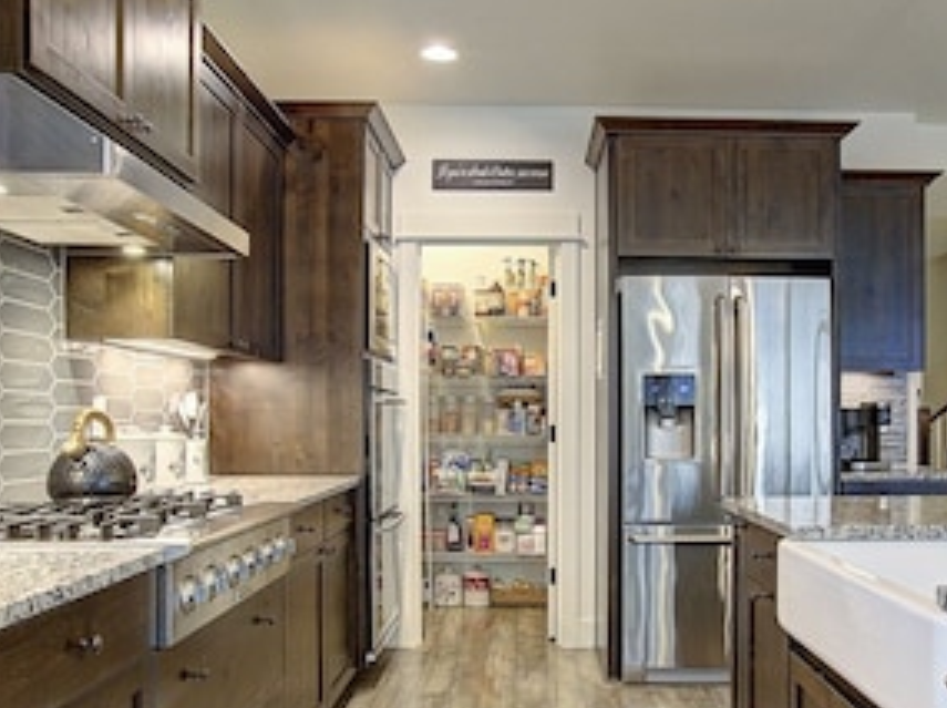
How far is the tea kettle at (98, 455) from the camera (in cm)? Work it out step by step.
Edges: (92, 406), (92, 502)
Physical span ≈ 24.1 cm
Span in the image = 502 - 406 = 96 px
Focal length ≈ 910 px
Depth = focal length * physical span / span in the image = 910 * 24.1 / 96 = 228.4 cm
